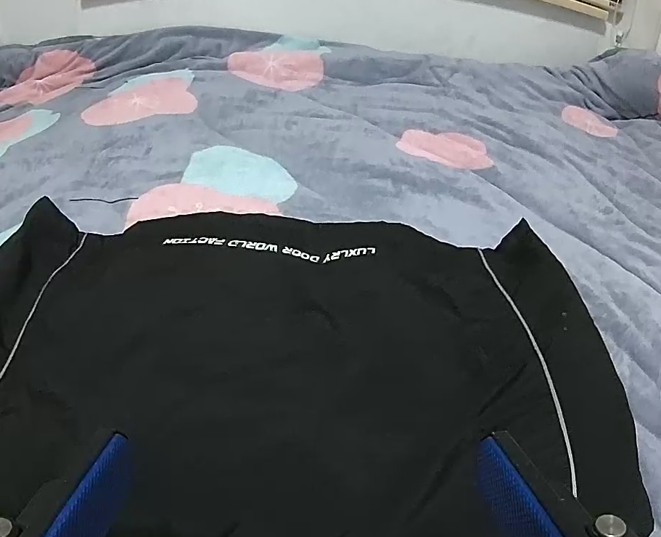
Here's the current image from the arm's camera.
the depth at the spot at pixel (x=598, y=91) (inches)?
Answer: It's about 33 inches away.
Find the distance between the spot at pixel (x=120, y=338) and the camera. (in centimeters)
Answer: Close to 28 centimeters.
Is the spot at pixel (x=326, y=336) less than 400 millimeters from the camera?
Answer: yep
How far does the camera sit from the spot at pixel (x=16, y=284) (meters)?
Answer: The spot at pixel (x=16, y=284) sits about 0.32 meters away.
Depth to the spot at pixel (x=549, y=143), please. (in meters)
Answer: It's about 0.72 meters away.
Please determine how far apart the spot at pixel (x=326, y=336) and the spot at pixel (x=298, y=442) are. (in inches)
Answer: Around 3 inches, point to point.
